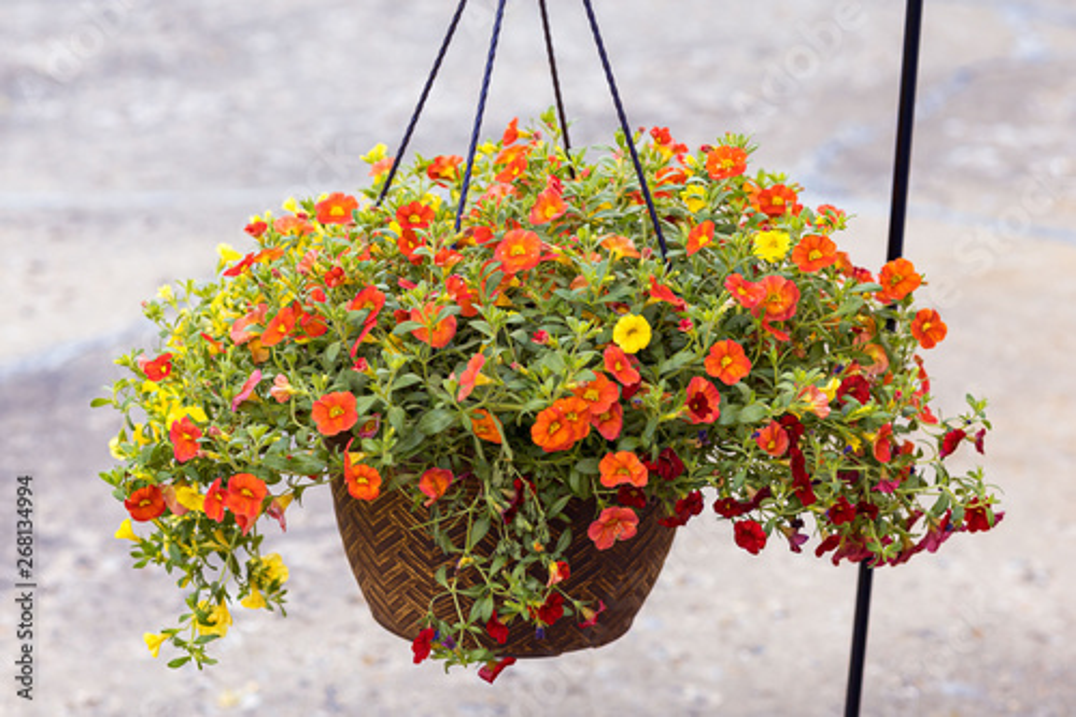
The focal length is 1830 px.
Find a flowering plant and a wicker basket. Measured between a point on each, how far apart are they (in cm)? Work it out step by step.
Flowering plant: at (539, 382), depth ≈ 121.2 cm
Wicker basket: at (418, 560), depth ≈ 130.6 cm
Difference across the image ≈ 15.5 cm
Depth difference = 130.6 - 121.2 = 9.4 cm
Distance = √(difference across the image² + depth difference²) = √(15.5² + 9.4²) = 18.1 cm
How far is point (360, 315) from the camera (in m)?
1.25
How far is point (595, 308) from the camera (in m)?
1.26
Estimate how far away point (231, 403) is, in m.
1.26
